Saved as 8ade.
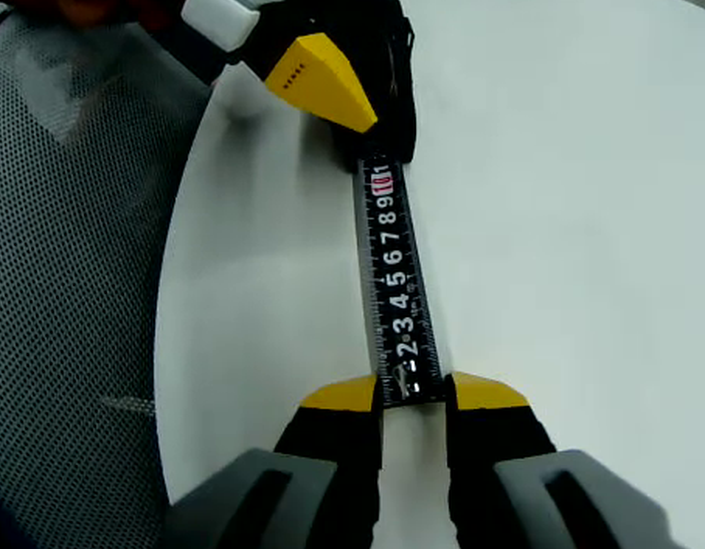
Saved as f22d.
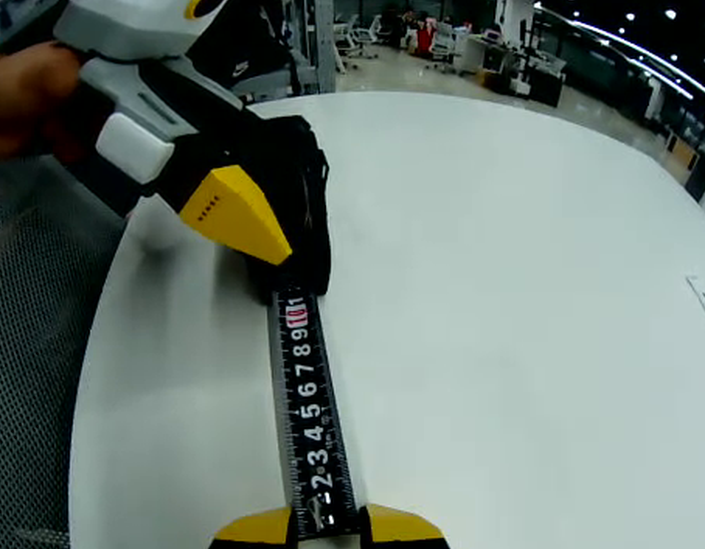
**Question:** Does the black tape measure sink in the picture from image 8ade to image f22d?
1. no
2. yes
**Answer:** 2.

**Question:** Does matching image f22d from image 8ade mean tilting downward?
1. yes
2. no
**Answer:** 2.

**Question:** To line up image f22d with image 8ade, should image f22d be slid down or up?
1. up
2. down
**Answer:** 1.

